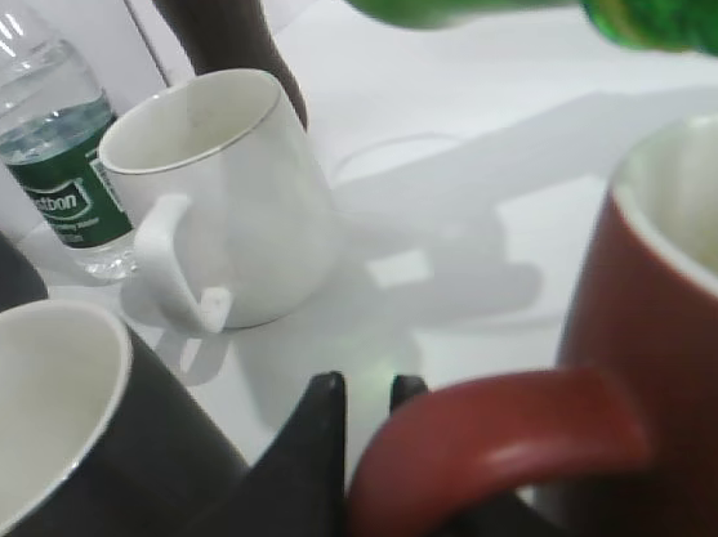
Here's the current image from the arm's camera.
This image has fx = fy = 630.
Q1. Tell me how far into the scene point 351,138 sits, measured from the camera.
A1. roughly 0.386 metres

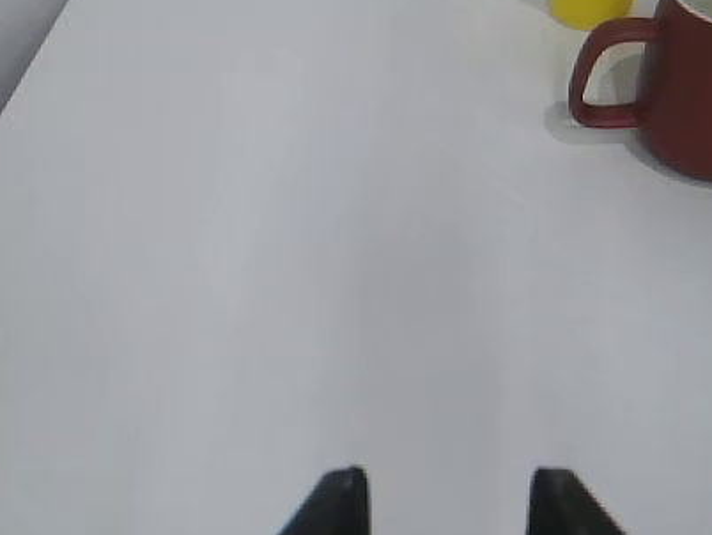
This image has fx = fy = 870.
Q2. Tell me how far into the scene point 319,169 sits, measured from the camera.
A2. roughly 0.440 metres

